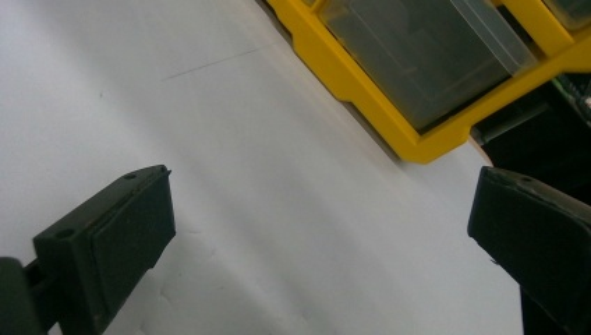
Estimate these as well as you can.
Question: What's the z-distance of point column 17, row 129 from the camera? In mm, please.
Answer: 100 millimeters.

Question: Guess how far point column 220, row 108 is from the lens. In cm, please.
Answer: 15.6 centimeters.

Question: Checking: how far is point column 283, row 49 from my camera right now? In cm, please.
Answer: 21.8 centimeters.

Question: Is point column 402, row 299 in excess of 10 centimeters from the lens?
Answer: Yes.

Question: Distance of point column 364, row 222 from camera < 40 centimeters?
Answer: Yes.

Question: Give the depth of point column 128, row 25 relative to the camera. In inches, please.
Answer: 5.8 inches.

